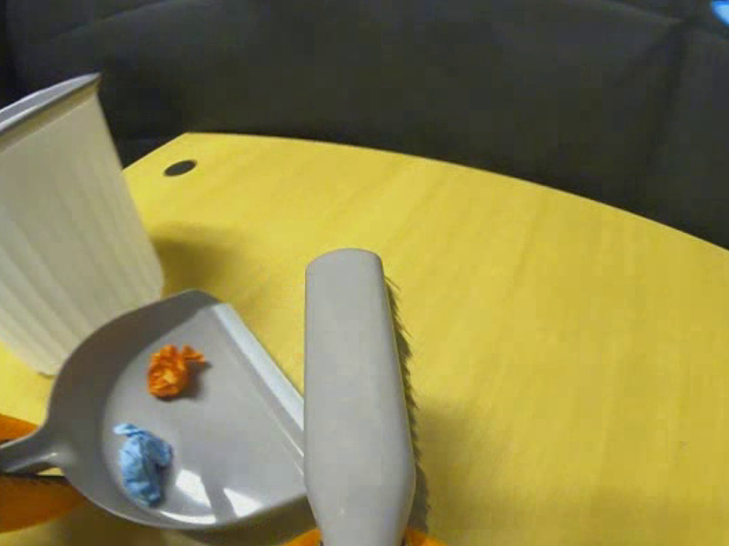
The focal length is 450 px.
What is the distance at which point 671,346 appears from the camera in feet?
0.964

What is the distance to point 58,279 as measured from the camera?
0.266 metres

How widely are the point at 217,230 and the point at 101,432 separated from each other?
0.273 meters

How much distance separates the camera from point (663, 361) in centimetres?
28.3

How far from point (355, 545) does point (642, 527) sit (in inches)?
8.27

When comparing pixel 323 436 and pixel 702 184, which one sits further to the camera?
pixel 702 184

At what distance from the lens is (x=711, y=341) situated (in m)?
0.295

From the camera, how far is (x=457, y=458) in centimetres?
24.4

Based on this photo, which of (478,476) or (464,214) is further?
(464,214)

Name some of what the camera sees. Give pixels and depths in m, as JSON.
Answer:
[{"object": "dustpan", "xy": [220, 452], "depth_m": 0.258}, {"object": "broom", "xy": [356, 425], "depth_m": 0.119}]

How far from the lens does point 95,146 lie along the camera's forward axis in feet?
0.915

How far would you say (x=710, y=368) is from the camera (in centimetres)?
27.3

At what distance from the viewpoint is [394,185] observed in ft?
1.638

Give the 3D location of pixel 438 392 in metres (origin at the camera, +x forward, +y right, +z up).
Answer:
(0.284, 0.049, -0.086)

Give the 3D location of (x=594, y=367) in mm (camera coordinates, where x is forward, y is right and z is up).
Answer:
(286, 163, -66)

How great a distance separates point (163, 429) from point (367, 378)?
212 millimetres

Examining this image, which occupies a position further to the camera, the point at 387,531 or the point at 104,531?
the point at 104,531

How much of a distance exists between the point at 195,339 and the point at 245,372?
0.177 feet
